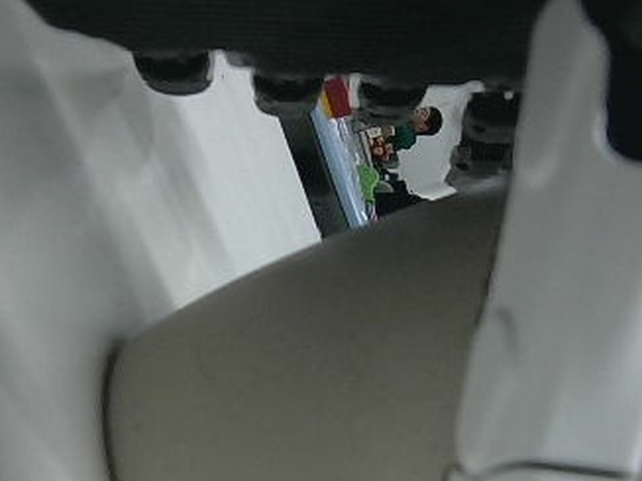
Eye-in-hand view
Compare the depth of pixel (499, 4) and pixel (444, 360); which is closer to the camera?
Pixel (499, 4), by the look of it.
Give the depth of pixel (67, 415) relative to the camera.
6.0 in.
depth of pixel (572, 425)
Roughly 3.5 in.
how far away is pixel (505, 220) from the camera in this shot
3.6 in.
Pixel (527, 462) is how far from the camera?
I'd say 3.6 in.
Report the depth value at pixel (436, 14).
Approximately 3.6 in.
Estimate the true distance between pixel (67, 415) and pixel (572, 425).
Around 3.7 in, point to point.
